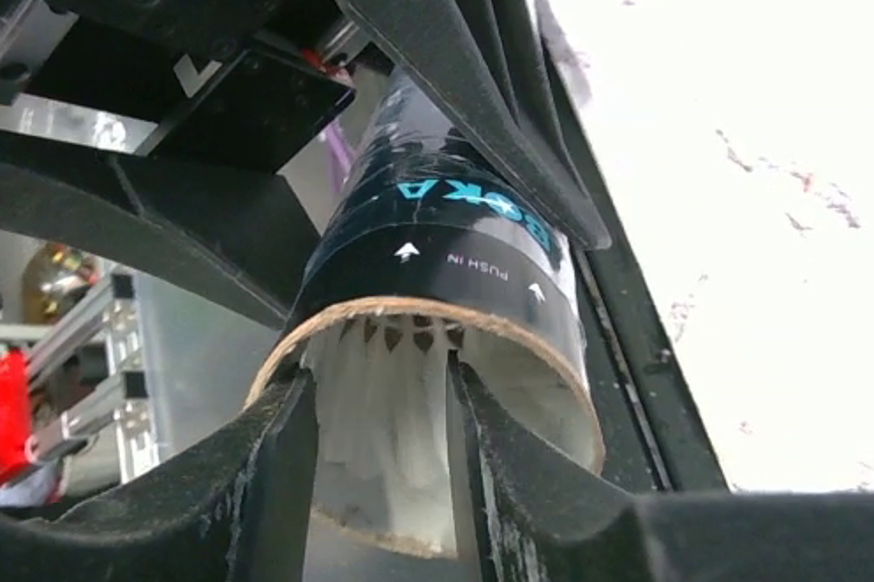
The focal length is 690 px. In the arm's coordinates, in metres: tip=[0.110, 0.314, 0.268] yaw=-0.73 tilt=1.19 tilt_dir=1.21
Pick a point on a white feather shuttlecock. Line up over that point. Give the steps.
White feather shuttlecock: at (383, 484)
Spot straight below the gripper: (448, 374)
Error right in the image ≈ -0.006 m
Error up in the image ≈ -0.024 m
Image right, in the arm's axes = (cos(yaw), sin(yaw)) = (cos(-0.73), sin(-0.73)) = (0.745, -0.667)
Image up, in the arm's axes = (-sin(yaw), cos(yaw)) = (0.667, 0.745)
Move = error right × image right + error up × image up = -0.006 × (0.745, -0.667) + (-0.024) × (0.667, 0.745) = (-0.020, -0.014) m
New position = tip + move = (0.110, 0.314) + (-0.020, -0.014) = (0.090, 0.300) m
Distance to move = √((-0.020)² + (-0.014)²) = 0.024 m
Lined up before the move (within 0.02 m)? 0.024 ≥ 0.02, so no
